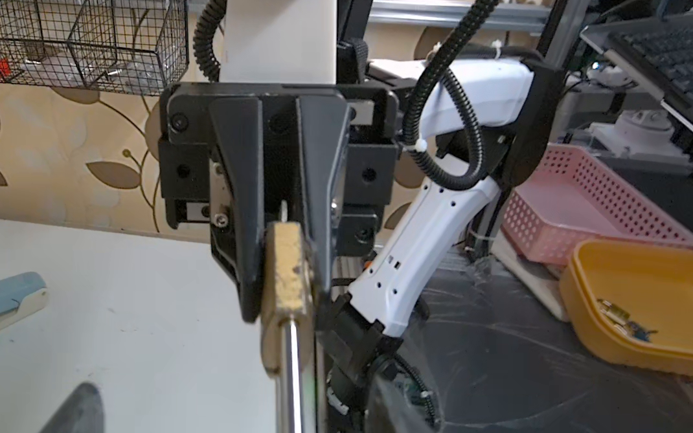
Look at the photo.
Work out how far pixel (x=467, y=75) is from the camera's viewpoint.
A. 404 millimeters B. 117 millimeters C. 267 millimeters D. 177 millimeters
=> A
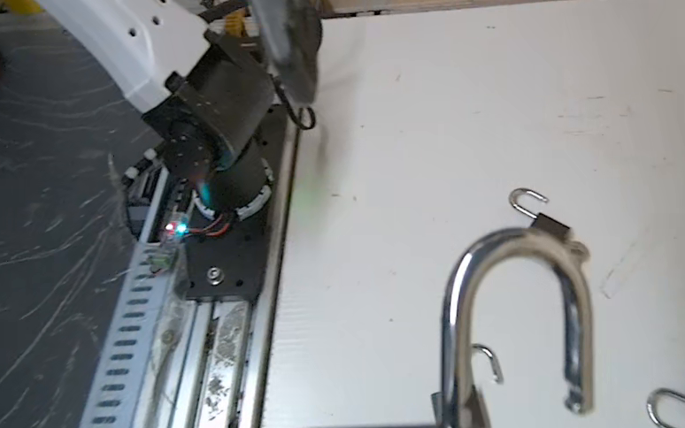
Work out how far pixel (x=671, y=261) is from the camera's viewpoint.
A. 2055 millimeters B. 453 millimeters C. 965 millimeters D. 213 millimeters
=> B
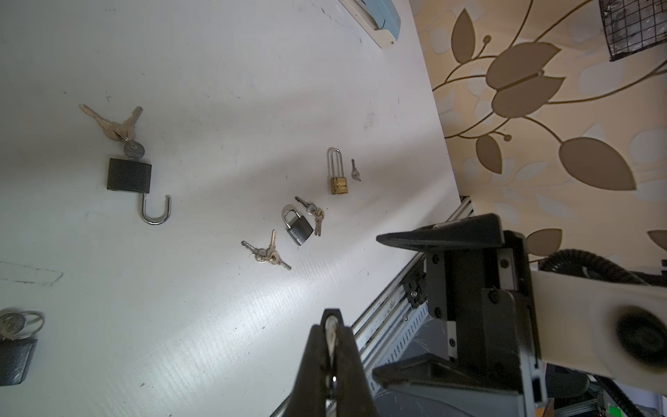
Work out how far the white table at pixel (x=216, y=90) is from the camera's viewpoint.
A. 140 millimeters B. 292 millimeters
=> B
